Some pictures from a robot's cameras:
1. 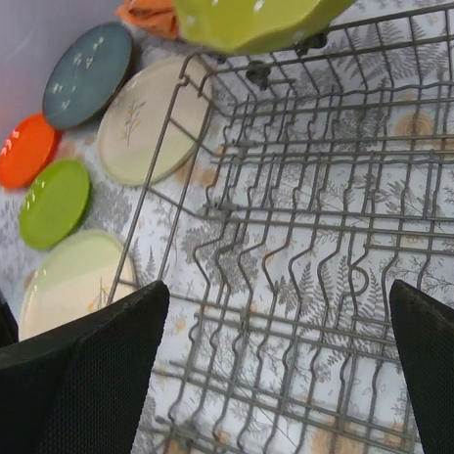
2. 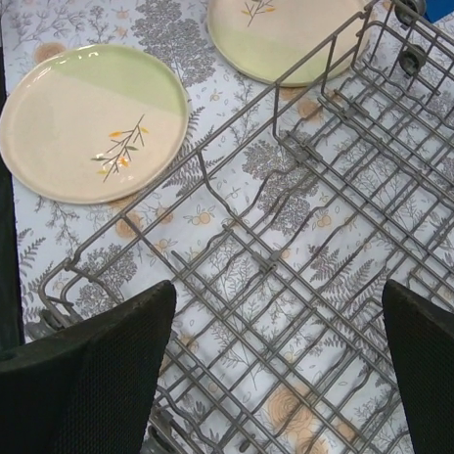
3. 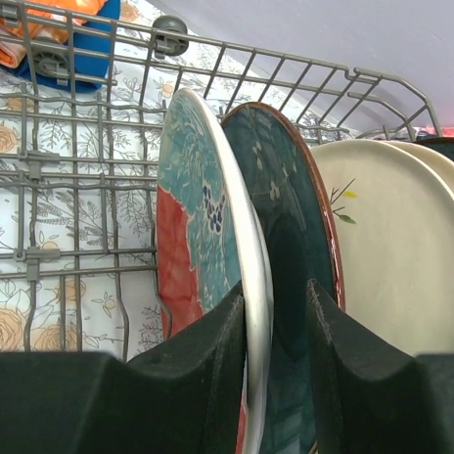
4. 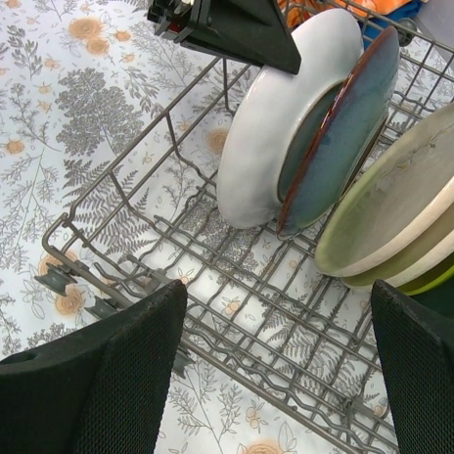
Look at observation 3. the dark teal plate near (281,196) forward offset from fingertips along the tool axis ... 2.0 inches
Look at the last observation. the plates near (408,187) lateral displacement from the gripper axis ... 4.4 inches to the right
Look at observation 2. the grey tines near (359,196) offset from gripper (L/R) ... 3.5 inches to the right
